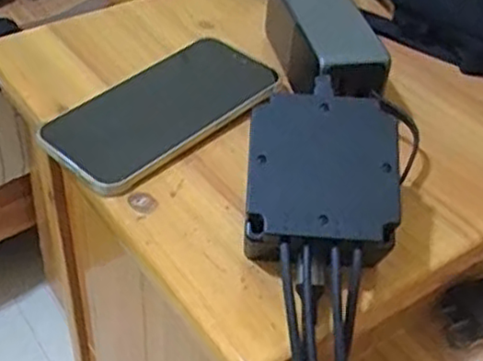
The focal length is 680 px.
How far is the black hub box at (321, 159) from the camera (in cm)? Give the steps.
Edge pixels: (323, 74), (325, 257)
Real size across the view ≈ 9.7 cm
Size in the image = √((325 - 323)² + (257 - 74)²) = 183 px
Depth = focal length × real size / size in the image = 680 × 9.7 / 183 = 36.0 cm
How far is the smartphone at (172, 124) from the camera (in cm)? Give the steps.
Edge pixels: (69, 170), (260, 62)
Real size across the view ≈ 14.8 cm
Size in the image = √((260 - 69)² + (170 - 62)²) = 219 px
Depth = focal length × real size / size in the image = 680 × 14.8 / 219 = 46.0 cm
